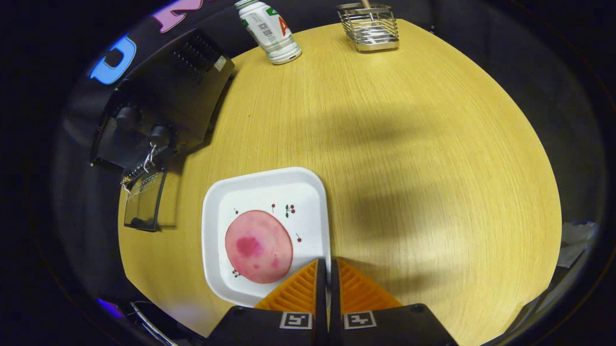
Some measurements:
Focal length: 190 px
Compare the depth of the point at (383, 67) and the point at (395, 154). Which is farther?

the point at (383, 67)

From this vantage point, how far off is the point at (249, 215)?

19.4 cm

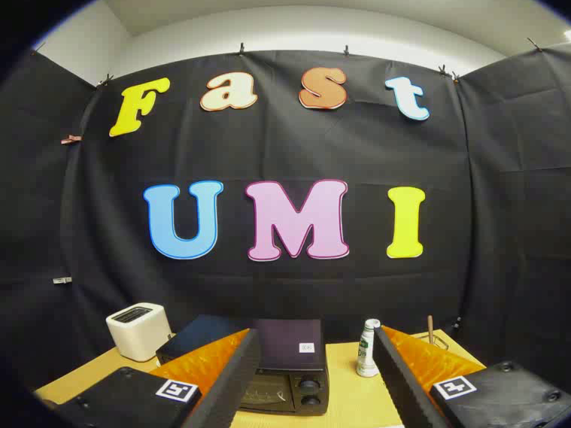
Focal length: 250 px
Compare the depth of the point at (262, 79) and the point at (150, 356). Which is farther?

the point at (262, 79)

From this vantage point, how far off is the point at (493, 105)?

75.2 cm

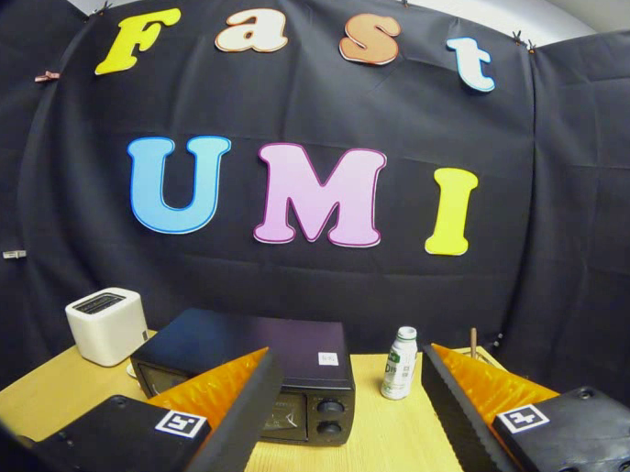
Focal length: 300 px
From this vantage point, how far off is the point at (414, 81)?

87.3 cm

